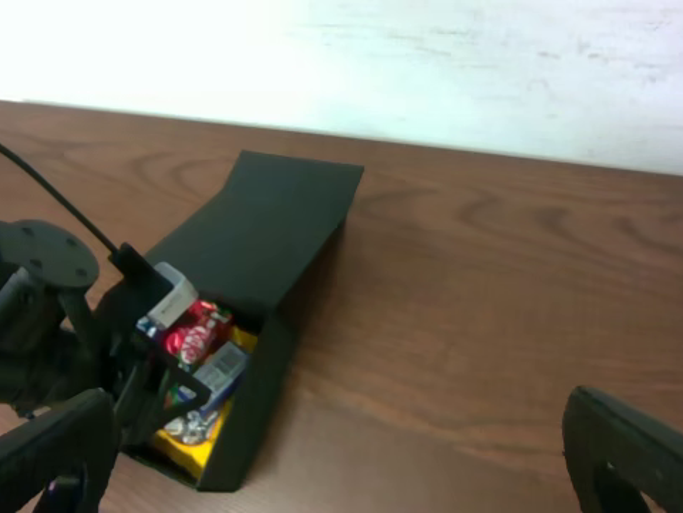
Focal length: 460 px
pixel (x=446, y=123) behind pixel (x=484, y=315) (depth) - 3.6 in
measured depth of pixel (x=302, y=124) - 27.2 in
pixel (x=631, y=47) depth from viewpoint - 16.8 in
distance between pixel (x=228, y=39) and pixel (x=446, y=123) - 12.0 in
pixel (x=228, y=39) depth - 23.7 in
pixel (x=73, y=274) distance from lens - 10.9 in
distance from camera to pixel (x=157, y=488) - 19.7 in
